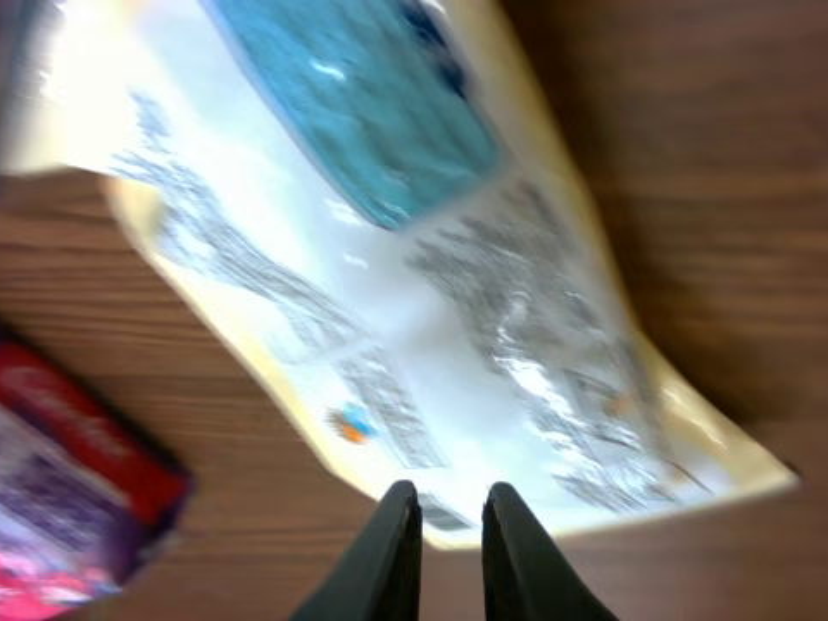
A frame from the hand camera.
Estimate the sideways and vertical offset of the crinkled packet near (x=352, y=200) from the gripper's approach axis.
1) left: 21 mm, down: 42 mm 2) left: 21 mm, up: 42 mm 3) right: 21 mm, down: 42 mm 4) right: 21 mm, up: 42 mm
2
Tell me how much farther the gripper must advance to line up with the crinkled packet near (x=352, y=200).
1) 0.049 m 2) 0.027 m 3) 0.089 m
1
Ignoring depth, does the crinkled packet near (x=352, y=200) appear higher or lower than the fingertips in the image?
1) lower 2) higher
2
